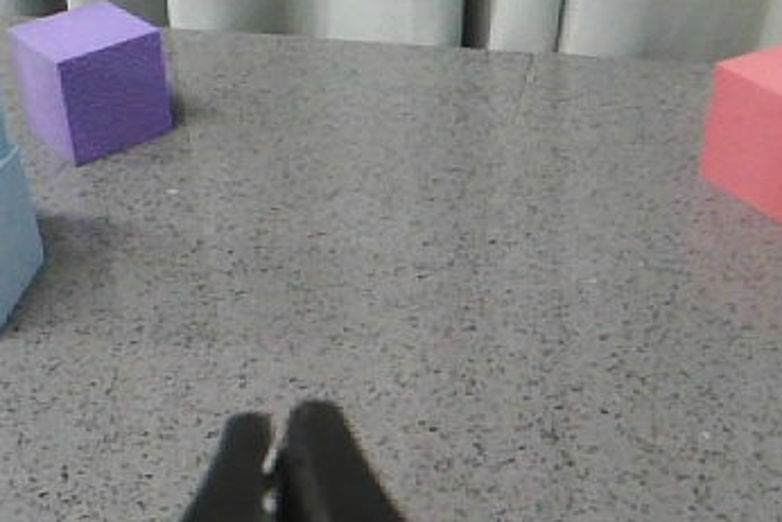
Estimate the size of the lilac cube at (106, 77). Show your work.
Physical span: about 8.0 cm
Edges: (22, 101), (164, 62)
Span in the image = sqrt((164 - 22)^2 + (101 - 62)^2) = 147 px
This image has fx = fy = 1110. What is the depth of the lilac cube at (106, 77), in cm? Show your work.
Distance = focal length * physical span / span in the image = 1110 * 8.0 / 147 = 60.4 cm
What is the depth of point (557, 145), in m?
0.57
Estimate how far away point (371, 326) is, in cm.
45.2
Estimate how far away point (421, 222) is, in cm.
51.5
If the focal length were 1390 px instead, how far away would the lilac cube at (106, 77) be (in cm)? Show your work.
Distance = focal length * physical span / span in the image = 1390 * 8.0 / 147 = 75.6 cm
